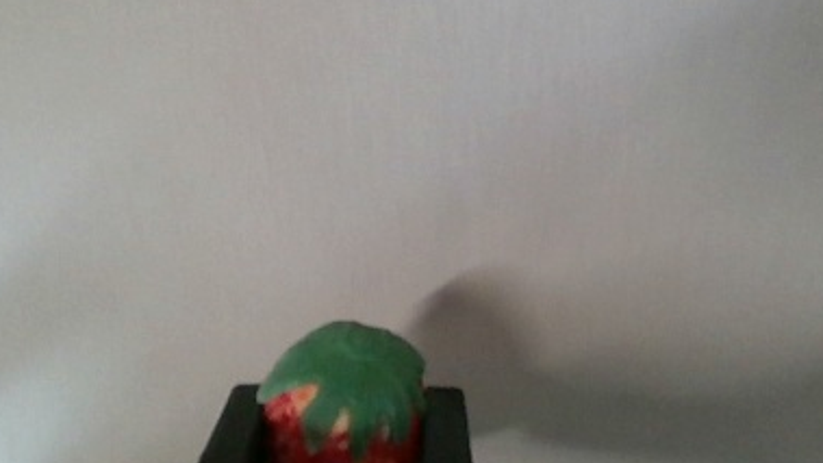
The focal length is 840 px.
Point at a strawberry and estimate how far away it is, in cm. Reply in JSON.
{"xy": [342, 398], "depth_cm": 13.8}
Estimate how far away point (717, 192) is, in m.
0.142
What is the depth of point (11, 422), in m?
0.269
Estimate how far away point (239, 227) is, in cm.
19.9
